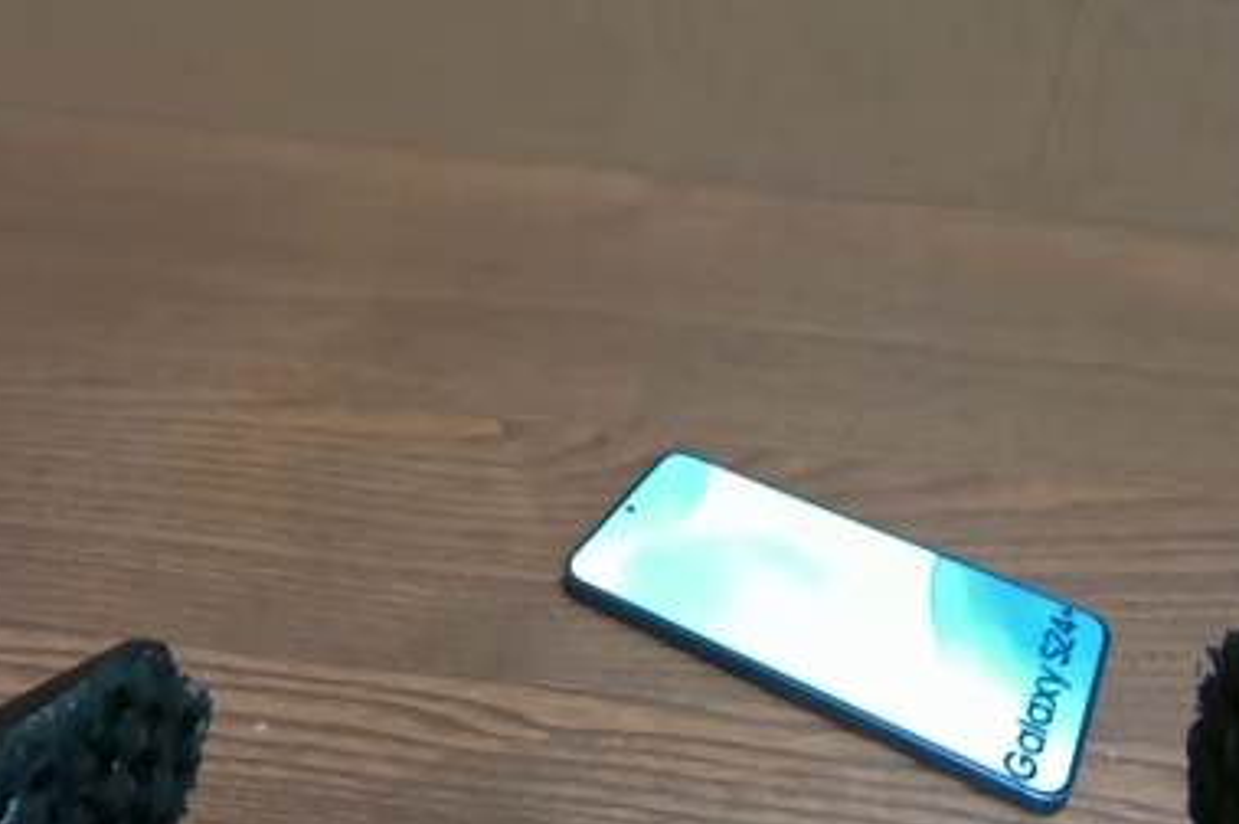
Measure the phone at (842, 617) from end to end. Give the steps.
Physical size: about 15.7 cm
Endpoints: (608, 517), (1086, 722)
Size in pixels = sqrt((1086 - 608)^2 + (722 - 517)^2) = 520 px
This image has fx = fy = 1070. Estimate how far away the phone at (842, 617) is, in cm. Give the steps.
Distance = focal length * physical size / size in pixels = 1070 * 15.7 / 520 = 32.3 cm
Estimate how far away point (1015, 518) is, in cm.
38.3
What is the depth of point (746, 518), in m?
0.358
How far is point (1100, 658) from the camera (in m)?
0.317
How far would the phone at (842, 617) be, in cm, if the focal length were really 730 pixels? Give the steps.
Distance = focal length * physical size / size in pixels = 730 * 15.7 / 520 = 22.0 cm
